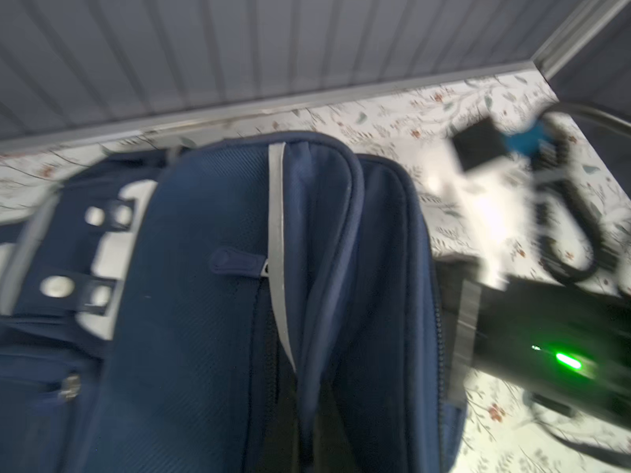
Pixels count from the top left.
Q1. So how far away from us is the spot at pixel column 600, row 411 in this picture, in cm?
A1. 12.4 cm.

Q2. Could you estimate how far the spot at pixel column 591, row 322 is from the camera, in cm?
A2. 12.6 cm.

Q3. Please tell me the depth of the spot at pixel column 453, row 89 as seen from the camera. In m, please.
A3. 0.489 m.

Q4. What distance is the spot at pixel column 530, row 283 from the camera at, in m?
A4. 0.148 m.

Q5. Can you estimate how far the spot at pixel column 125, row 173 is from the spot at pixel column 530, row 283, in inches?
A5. 13.0 in.

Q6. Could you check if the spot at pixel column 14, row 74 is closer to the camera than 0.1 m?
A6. No.

